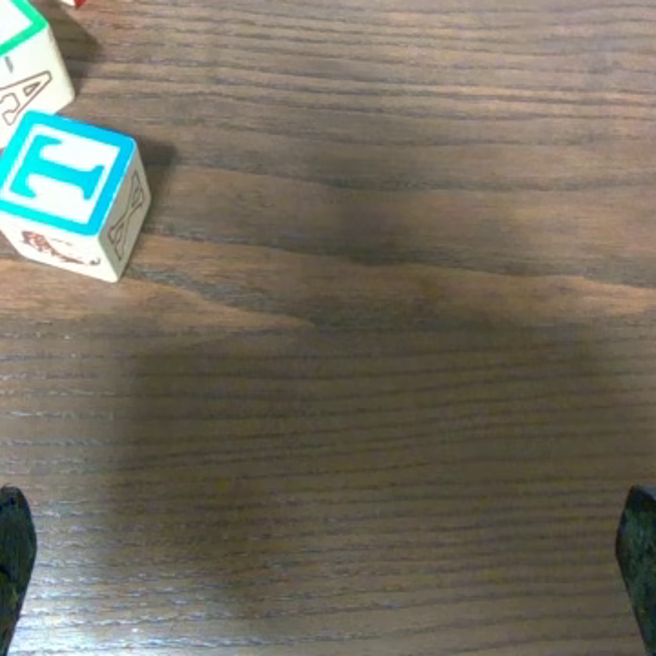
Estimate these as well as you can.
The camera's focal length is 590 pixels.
**Question:** Where does the pale block located at (68, 194) sit laterally compared with the fingertips?
**Answer:** Left 6.3 cm

**Question:** What is the depth gap between the gripper fingertips and the pale block located at (68, 194), along the approach direction only?
**Answer:** Around 7.7 cm

